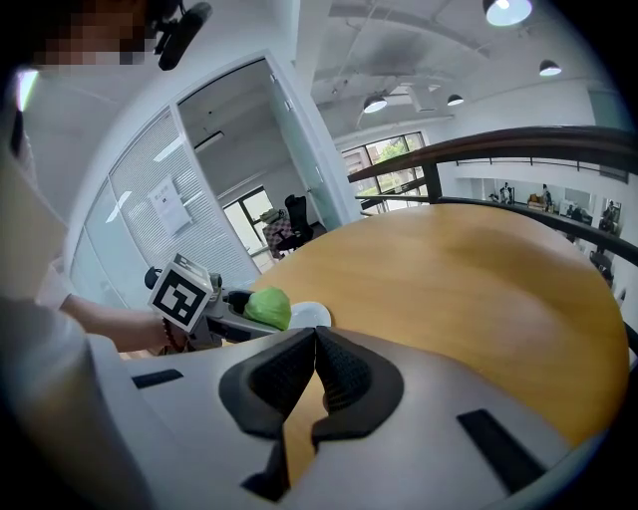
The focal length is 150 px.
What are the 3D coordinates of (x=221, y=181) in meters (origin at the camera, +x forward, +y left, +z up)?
(3.288, 2.513, 1.814)

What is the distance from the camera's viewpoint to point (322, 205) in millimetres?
1650

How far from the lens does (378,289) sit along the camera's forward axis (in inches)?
11.49

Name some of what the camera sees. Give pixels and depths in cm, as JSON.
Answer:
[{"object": "cabbage", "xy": [266, 307], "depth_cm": 21.4}, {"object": "dish", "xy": [306, 315], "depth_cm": 30.2}]

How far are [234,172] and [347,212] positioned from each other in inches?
141.50

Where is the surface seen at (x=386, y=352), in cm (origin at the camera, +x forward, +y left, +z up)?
(6.4, -3.5, -5.2)

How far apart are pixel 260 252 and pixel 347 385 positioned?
14.586 ft

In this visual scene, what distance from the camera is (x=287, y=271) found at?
567mm

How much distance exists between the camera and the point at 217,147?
291.6 centimetres

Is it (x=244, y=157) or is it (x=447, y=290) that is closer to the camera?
(x=447, y=290)

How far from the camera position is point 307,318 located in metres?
0.293

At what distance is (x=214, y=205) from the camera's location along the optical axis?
1.062m

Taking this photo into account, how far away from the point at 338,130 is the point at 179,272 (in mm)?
4669

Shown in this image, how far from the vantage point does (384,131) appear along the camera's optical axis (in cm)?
365.1

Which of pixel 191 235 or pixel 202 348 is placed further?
pixel 191 235

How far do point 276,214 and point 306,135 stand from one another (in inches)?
76.58

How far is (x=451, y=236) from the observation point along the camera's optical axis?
0.314 m

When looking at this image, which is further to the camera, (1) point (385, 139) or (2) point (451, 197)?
(1) point (385, 139)
